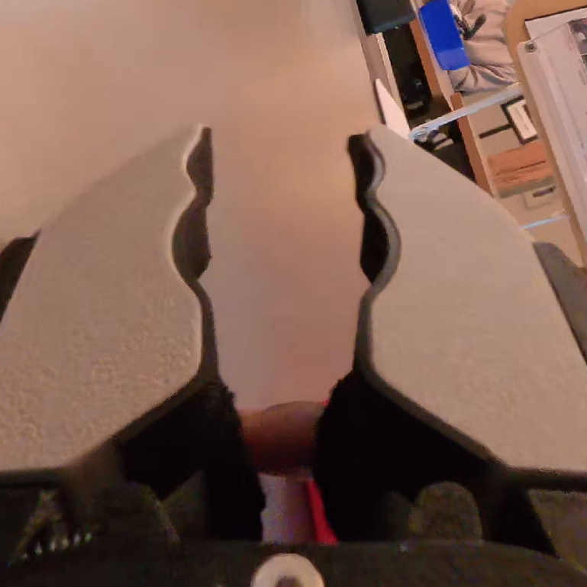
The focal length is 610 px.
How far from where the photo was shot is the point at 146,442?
0.072 m

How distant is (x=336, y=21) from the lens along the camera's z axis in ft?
1.710

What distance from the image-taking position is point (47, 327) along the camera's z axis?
0.081 meters

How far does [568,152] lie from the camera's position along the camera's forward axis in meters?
0.588

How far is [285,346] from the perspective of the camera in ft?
0.836

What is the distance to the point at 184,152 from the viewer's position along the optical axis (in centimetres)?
11.2

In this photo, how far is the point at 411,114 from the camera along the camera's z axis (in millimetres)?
2203

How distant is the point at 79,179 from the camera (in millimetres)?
156
